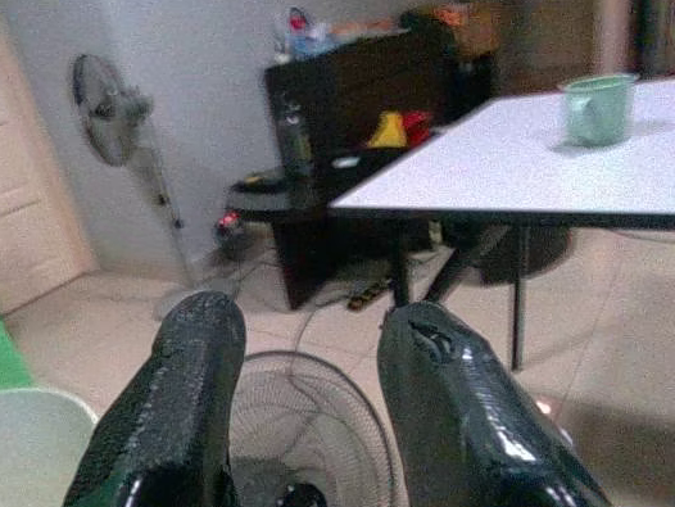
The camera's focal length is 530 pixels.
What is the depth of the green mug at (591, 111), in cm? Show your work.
Actual span ≈ 8.6 cm
Endpoints: (566, 115), (631, 106)
Span in the image = √((631 − 566)² + (115 − 106)²) = 66 px
Depth = focal length × actual span ÷ span in the image = 530 × 8.6 ÷ 66 = 69.1 cm
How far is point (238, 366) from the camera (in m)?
0.087
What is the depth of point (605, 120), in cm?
68.5
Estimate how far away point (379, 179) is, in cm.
82.1
